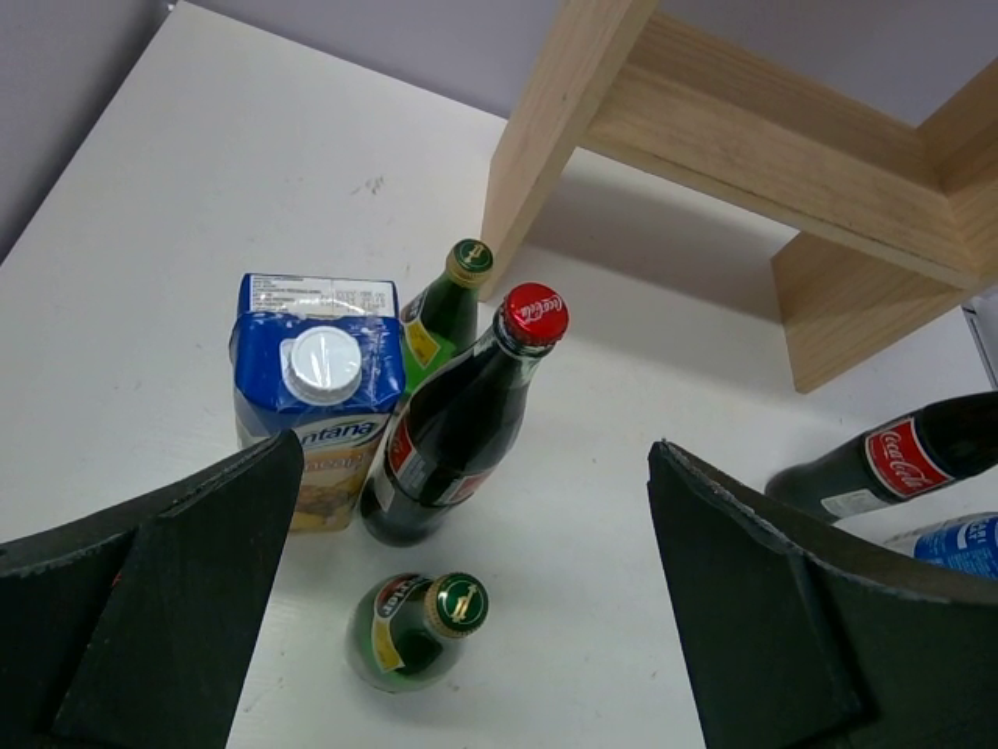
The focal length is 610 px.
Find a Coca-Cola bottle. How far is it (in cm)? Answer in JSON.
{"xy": [944, 443], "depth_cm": 44.8}
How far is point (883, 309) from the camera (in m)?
0.601
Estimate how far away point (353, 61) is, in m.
0.700
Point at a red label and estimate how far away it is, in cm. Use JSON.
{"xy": [898, 459], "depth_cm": 47.3}
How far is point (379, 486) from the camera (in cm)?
39.2
